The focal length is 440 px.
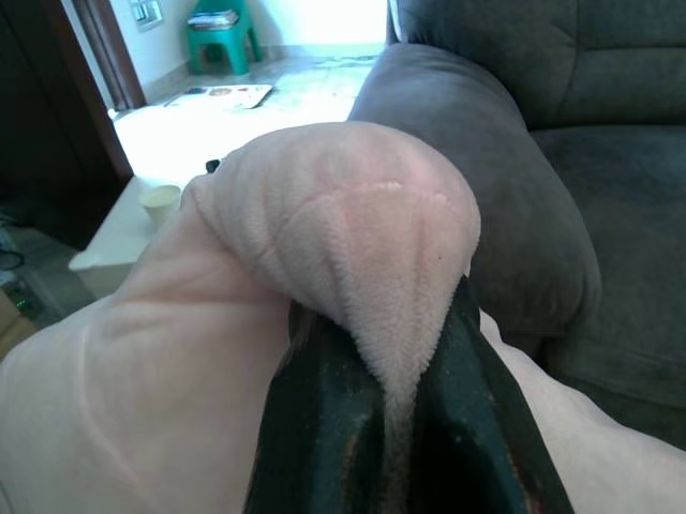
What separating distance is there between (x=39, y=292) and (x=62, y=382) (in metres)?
1.267

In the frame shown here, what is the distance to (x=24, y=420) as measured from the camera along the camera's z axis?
0.122 metres

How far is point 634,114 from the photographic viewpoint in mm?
779

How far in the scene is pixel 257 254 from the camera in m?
0.074

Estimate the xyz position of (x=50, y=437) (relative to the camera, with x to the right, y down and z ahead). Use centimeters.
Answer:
(-8.0, 4.9, 11.7)

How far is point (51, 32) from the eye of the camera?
774mm

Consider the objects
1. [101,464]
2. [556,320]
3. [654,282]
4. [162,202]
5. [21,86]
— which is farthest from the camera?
[21,86]

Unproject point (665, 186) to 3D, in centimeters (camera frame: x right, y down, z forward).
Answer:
(39.6, -8.5, 54.3)

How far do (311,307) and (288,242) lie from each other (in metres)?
0.011

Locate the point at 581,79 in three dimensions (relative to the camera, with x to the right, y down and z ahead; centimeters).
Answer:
(40.6, -30.5, 75.8)

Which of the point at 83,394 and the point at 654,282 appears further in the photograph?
the point at 654,282

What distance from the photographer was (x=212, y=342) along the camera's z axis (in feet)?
0.373

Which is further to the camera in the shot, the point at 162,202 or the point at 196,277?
the point at 162,202

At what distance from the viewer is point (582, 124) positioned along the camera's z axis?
793mm

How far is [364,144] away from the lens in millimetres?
73

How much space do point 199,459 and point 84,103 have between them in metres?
0.922

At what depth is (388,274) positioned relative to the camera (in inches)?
2.39

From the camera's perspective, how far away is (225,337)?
11.3 cm

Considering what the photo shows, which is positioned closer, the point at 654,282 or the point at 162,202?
the point at 654,282

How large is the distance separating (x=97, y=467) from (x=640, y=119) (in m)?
0.943

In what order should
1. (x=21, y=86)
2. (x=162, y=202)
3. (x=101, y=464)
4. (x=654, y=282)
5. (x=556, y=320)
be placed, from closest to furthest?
1. (x=101, y=464)
2. (x=556, y=320)
3. (x=654, y=282)
4. (x=162, y=202)
5. (x=21, y=86)

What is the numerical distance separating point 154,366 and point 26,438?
1.78 inches

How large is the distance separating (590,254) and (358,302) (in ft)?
1.267
